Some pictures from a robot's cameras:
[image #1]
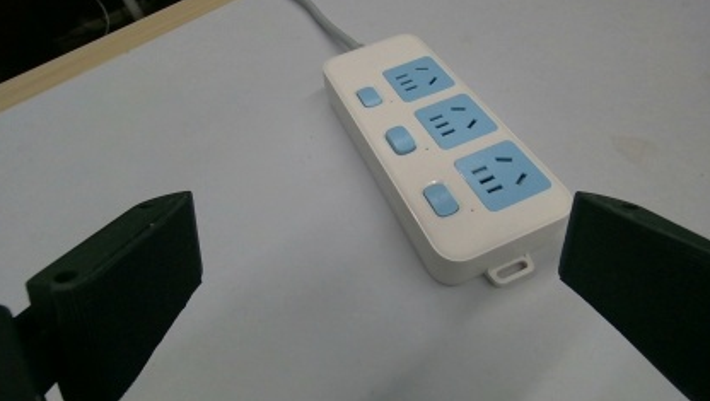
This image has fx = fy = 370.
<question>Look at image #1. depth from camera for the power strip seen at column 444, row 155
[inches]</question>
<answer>7.4 inches</answer>
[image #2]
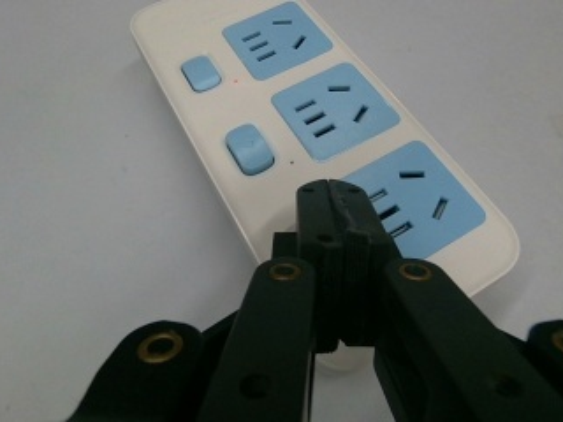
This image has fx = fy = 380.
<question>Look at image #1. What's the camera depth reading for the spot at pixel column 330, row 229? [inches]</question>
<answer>8.1 inches</answer>
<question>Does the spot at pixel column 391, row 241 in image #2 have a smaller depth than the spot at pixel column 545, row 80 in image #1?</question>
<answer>yes</answer>
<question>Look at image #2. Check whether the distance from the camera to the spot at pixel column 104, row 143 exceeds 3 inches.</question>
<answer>yes</answer>
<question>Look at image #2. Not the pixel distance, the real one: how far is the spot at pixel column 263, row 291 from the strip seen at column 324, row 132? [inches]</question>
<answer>3.0 inches</answer>
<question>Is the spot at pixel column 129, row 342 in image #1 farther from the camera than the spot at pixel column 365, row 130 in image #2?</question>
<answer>no</answer>
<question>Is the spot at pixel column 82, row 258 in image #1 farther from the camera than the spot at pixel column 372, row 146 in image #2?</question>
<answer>no</answer>
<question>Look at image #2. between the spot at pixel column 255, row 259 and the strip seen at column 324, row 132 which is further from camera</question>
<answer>the strip seen at column 324, row 132</answer>
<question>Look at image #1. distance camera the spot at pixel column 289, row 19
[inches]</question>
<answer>13.1 inches</answer>
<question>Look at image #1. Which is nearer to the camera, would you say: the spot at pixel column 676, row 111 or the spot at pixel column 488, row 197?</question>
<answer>the spot at pixel column 488, row 197</answer>
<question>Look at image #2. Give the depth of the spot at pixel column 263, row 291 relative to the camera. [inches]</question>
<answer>2.6 inches</answer>
